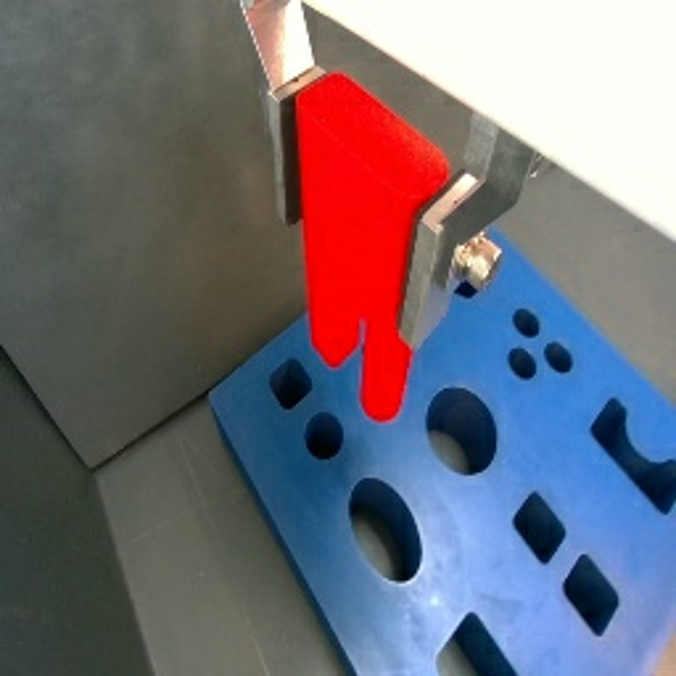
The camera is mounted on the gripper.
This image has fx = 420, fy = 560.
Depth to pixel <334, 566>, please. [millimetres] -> Around 210 mm.
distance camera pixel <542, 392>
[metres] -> Looks like 0.259 m.
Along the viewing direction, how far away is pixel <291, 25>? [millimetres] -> Around 126 mm.
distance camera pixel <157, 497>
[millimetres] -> 268 mm or so.
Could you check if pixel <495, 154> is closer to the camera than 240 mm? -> yes
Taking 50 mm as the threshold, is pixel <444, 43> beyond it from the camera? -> yes
